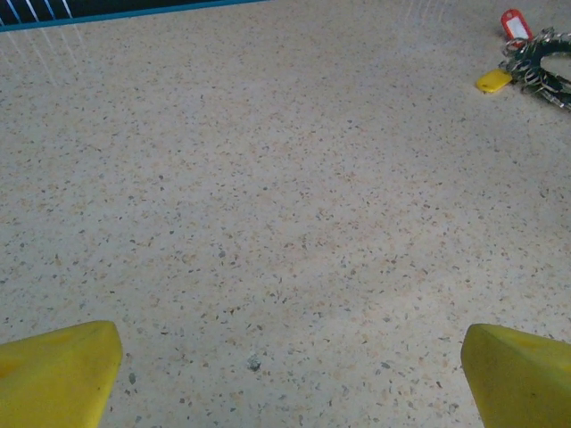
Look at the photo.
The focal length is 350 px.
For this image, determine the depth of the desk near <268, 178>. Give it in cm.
26.8
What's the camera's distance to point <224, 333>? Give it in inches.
7.8
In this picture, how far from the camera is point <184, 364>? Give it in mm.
186
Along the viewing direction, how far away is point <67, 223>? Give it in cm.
23.5
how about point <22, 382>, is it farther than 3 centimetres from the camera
yes
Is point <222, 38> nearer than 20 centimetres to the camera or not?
no
